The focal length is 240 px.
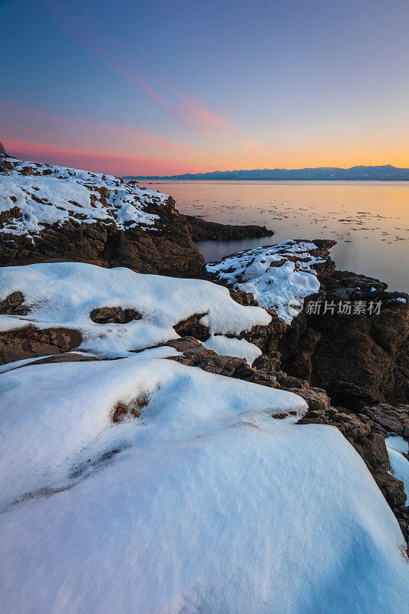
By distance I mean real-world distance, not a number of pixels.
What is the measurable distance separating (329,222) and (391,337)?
63.5 m

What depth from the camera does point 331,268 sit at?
27.3 m

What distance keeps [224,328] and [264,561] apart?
10771 millimetres

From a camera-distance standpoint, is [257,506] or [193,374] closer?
[257,506]

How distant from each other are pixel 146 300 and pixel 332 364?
13362mm

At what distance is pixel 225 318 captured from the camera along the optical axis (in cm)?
1414

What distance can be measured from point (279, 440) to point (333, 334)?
15236 mm

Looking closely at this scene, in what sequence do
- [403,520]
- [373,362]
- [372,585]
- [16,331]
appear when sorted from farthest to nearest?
[373,362] > [16,331] > [403,520] > [372,585]

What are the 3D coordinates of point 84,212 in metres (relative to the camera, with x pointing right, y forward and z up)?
(-13.71, 27.44, 10.78)

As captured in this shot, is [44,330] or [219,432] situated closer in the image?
[219,432]

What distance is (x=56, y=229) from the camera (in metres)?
24.2

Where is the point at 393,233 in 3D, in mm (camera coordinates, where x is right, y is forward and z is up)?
(43964, 56156, 17067)

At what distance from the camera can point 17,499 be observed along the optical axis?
13.4 ft

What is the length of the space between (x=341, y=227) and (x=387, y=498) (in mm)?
70559

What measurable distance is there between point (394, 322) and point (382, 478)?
51.8 ft

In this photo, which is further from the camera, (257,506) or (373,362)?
(373,362)

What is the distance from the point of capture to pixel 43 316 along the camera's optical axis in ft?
38.1

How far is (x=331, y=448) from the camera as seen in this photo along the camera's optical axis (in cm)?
513

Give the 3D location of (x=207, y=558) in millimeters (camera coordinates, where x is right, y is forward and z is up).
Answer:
(41, 3254, -3391)

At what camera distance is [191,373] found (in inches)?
310

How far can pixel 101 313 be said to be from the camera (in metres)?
12.1

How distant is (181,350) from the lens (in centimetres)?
1032

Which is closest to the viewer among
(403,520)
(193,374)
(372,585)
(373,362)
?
(372,585)
